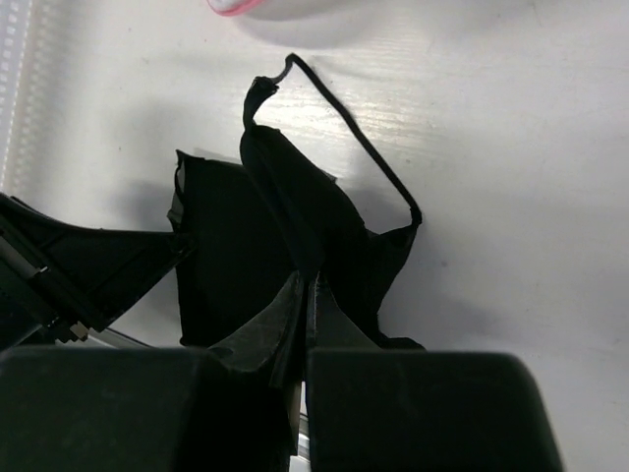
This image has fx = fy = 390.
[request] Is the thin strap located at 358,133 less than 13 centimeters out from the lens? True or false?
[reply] False.
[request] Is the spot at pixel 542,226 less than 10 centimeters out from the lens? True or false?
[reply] False.
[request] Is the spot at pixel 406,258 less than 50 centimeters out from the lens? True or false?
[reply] True.
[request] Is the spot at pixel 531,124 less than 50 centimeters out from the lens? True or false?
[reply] True.
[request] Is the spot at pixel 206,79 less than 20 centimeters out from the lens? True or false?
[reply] False.
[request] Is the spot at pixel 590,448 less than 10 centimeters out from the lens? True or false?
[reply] False.
